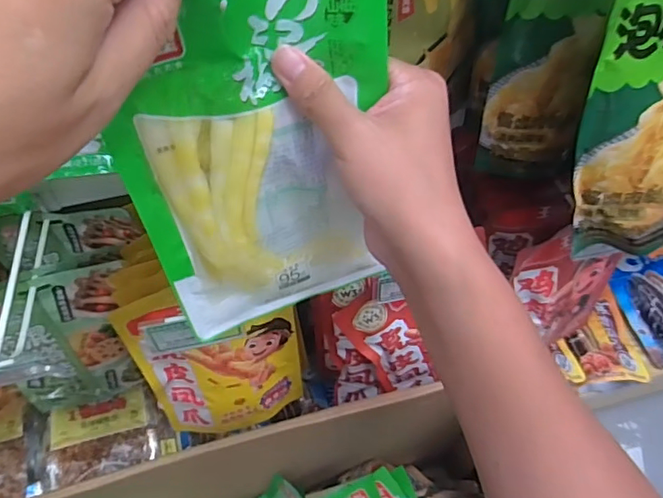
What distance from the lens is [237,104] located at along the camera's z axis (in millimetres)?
262

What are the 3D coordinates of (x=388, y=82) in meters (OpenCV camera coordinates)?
(0.029, -0.086, 0.260)

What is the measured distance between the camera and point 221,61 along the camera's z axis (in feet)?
0.81

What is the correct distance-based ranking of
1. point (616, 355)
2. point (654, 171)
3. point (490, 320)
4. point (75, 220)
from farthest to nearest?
point (616, 355)
point (75, 220)
point (654, 171)
point (490, 320)

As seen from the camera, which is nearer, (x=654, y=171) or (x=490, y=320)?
(x=490, y=320)

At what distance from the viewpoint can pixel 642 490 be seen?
0.26 m

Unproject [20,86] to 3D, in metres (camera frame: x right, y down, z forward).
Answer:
(-0.078, -0.041, 0.127)

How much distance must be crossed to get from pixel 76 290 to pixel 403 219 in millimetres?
400

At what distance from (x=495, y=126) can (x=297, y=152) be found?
0.26m

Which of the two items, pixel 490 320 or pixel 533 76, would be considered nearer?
pixel 490 320

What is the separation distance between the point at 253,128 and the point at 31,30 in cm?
15.1

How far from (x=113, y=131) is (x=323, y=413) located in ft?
1.19

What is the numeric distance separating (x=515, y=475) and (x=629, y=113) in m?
0.26

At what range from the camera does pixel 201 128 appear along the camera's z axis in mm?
268

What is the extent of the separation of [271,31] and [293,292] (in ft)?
0.62

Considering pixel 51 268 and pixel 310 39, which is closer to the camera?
pixel 310 39

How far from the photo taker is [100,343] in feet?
1.91

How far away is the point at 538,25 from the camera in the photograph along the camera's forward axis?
0.41 meters

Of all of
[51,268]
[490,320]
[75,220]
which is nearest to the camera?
[490,320]

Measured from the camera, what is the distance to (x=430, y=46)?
17.27 inches

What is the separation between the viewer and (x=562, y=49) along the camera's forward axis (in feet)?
1.37

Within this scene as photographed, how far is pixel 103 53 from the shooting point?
5.86 inches

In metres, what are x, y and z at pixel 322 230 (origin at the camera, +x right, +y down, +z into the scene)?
(-0.006, -0.013, 0.346)
